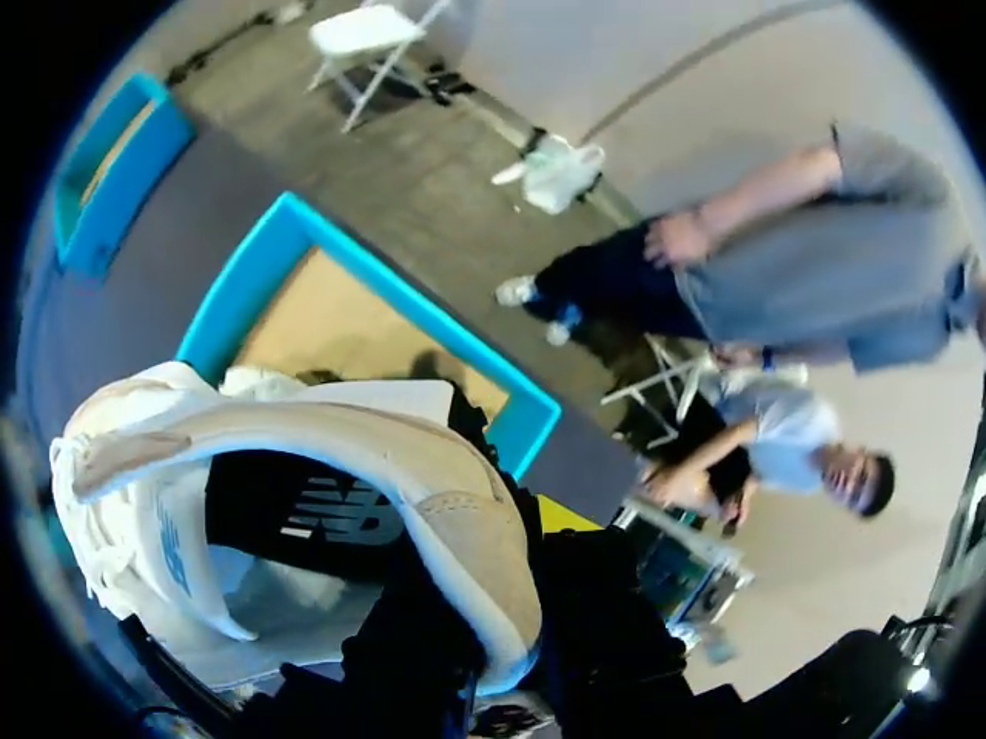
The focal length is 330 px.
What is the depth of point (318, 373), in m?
0.367
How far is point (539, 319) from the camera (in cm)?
133.3
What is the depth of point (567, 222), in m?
1.355
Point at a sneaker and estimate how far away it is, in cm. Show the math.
Position in the image: (518, 291)
Endpoints: (497, 296), (534, 287)
Span in pixels = sqrt((534 - 497)**2 + (296 - 287)**2) = 38 px
Actual span ~ 14.8 cm
Depth = focal length * actual span / span in pixels = 330 * 14.8 / 38 = 128.5 cm
